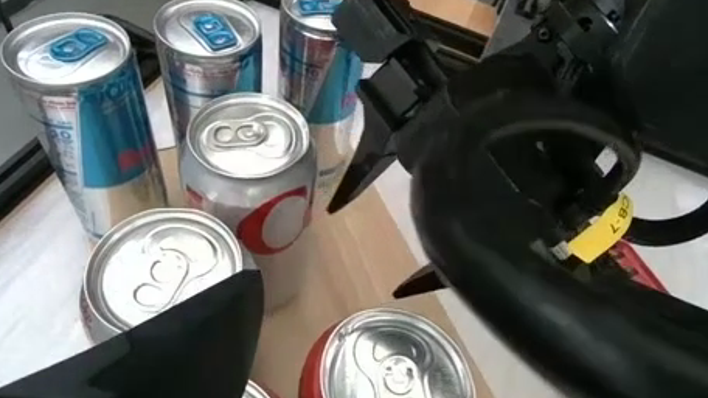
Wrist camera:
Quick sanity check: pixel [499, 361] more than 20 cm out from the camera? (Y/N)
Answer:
Y
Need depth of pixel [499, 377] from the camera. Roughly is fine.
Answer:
It's 35 cm away.
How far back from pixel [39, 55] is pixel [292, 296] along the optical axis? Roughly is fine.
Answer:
Pixel [292, 296] is farther by 9 cm.
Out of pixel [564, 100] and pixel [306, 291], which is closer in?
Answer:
Pixel [564, 100], I think.
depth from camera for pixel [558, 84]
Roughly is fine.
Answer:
17 cm from the camera.
